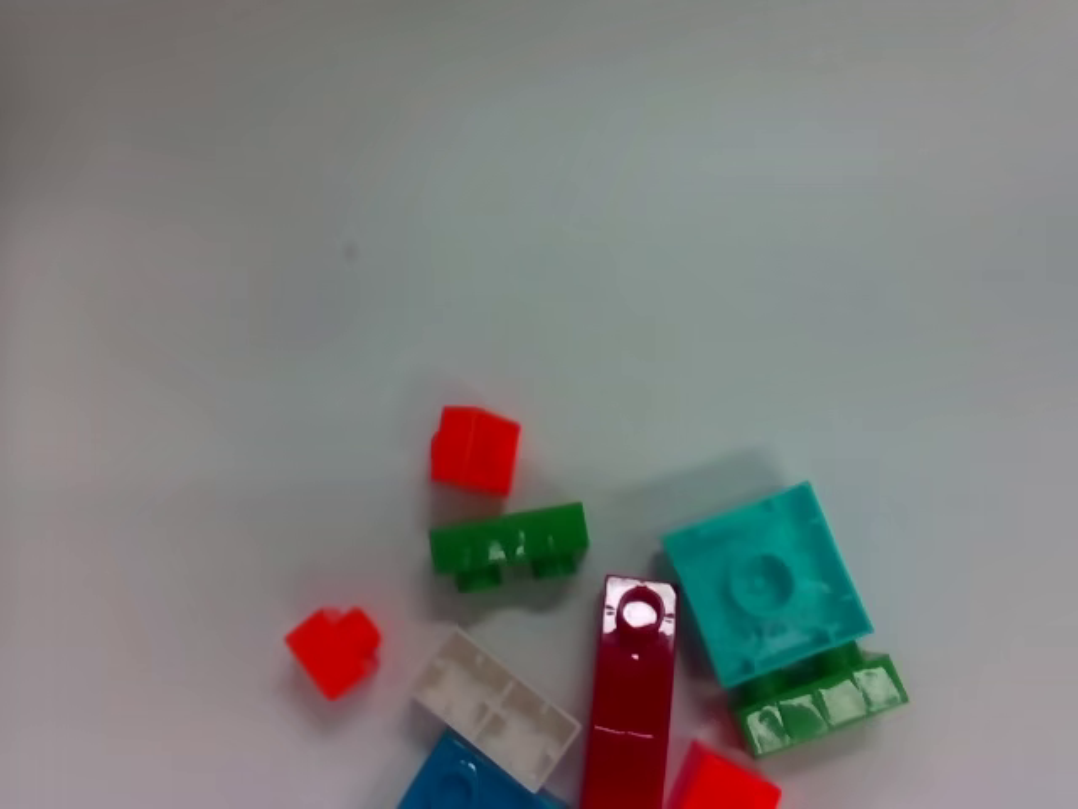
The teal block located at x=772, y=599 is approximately 3.1 centimetres in width.
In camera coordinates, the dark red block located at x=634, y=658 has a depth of 20.2 centimetres.
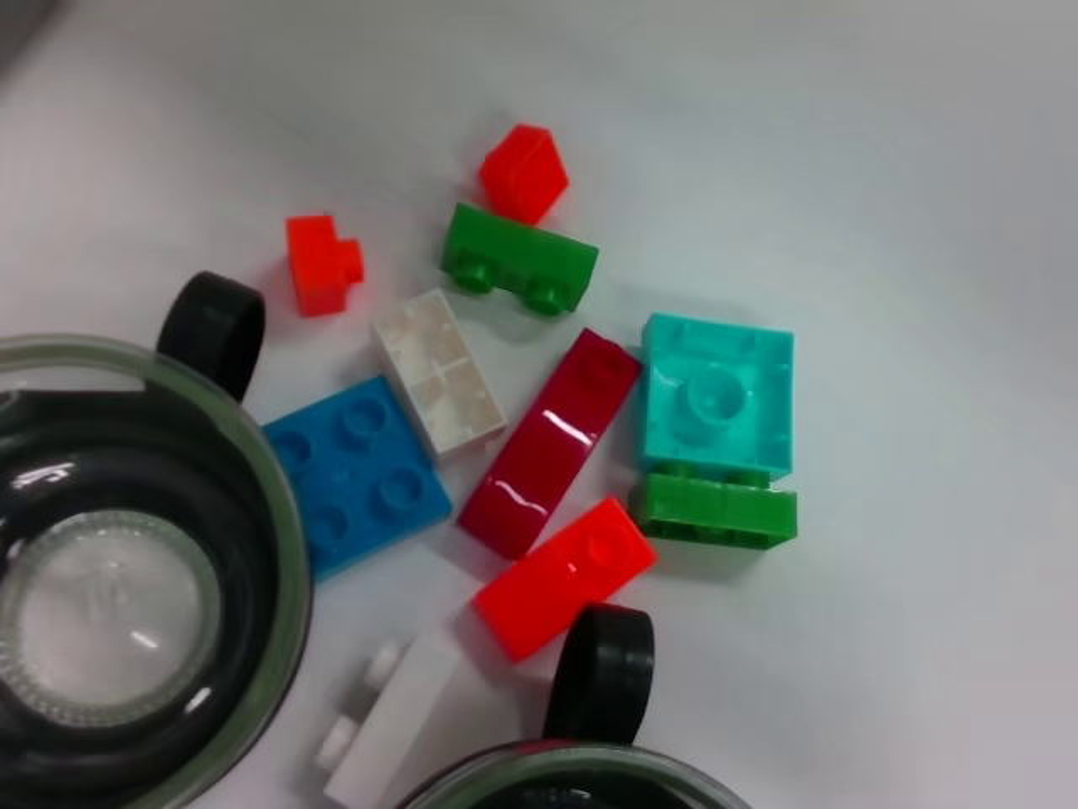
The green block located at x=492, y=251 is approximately 1.5 centimetres in width.
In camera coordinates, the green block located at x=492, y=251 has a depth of 21.1 centimetres.
